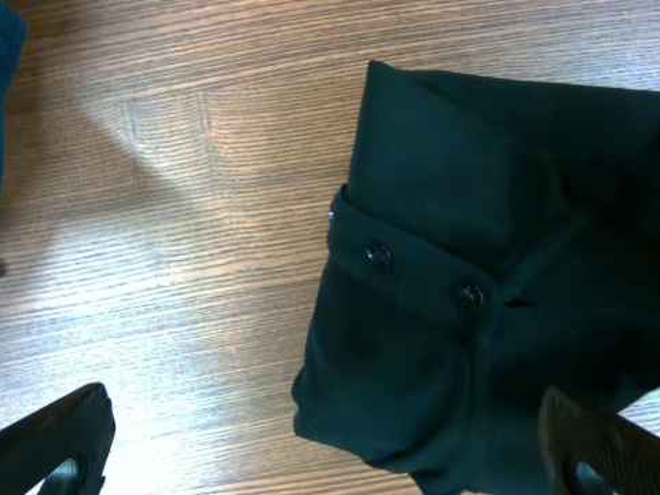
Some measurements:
Operator: Estimate the distance between the camera and the spot at column 411, row 233.
Robot: 17.9 cm
Operator: If you measured from the camera, would the spot at column 644, row 472 or the spot at column 264, row 228 be closer?
Robot: The spot at column 644, row 472
Operator: how far is it the spot at column 211, row 286 to the spot at column 264, row 228
Robot: 4.2 cm
Operator: Estimate the camera's range to the spot at column 334, row 462.
Robot: 26.8 cm
Operator: How far is the spot at column 334, row 462 located from the spot at column 125, row 256?
Robot: 17.0 cm
Operator: For the log: distance between the spot at column 146, row 79 and the spot at column 411, row 233?
Robot: 14.3 cm
